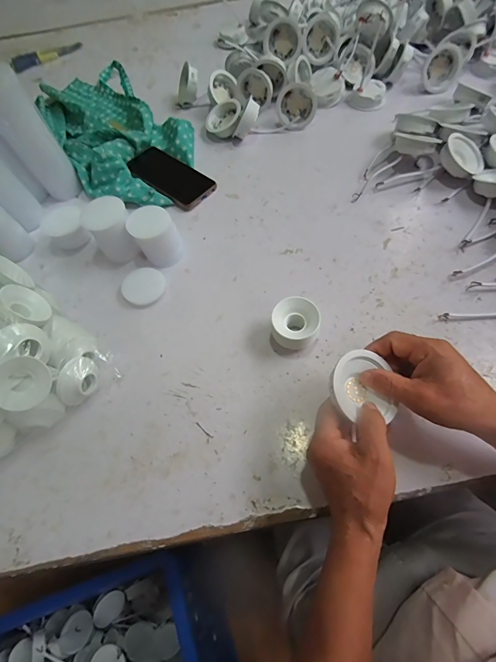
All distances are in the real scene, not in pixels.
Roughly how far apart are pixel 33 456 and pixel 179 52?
2.920 feet

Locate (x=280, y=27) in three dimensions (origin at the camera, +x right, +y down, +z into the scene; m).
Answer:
(0.061, -0.565, 0.655)

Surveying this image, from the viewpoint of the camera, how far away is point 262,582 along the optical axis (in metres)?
0.984

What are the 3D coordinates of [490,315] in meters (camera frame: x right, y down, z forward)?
(0.303, -0.019, 0.438)

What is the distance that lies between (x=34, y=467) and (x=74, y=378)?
0.112 m

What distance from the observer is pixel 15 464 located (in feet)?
1.321

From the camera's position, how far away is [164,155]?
0.634 m

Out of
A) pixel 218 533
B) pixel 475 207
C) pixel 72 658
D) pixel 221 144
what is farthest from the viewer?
pixel 72 658

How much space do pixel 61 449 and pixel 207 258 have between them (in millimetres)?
314

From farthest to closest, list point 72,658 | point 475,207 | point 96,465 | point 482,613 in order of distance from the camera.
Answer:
point 72,658, point 475,207, point 96,465, point 482,613

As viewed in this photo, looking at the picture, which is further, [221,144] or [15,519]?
[221,144]

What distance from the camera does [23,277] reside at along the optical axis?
1.500ft

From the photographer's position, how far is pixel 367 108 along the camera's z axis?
2.183 ft

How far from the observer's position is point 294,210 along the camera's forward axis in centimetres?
56.5

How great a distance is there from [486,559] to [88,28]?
1.333m

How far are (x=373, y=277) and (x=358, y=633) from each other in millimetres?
387

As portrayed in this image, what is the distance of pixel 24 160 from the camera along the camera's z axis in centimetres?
54.2

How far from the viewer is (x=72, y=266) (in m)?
0.540

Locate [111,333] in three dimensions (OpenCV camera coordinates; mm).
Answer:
(-186, 4, 477)

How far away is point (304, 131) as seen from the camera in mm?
644

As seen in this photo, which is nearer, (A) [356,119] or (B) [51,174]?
(B) [51,174]

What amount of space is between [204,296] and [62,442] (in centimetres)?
25.2

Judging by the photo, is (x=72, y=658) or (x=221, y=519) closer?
(x=221, y=519)
